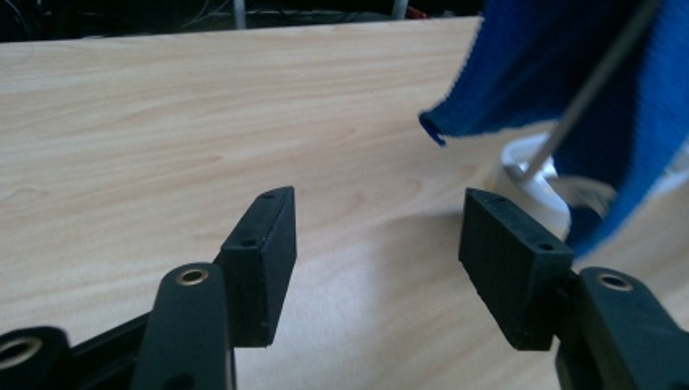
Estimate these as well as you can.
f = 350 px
point (519,218)/the thin grey rod at pixel (597,82) farther from lens - the thin grey rod at pixel (597,82)
point (476,368) z distance from camera - 6.3 inches
measured distance point (476,368) to the thin grey rod at pixel (597,82) - 5.6 inches
depth of point (514,359) - 6.5 inches
Distance (point (18,317), point (514,359)) - 8.7 inches
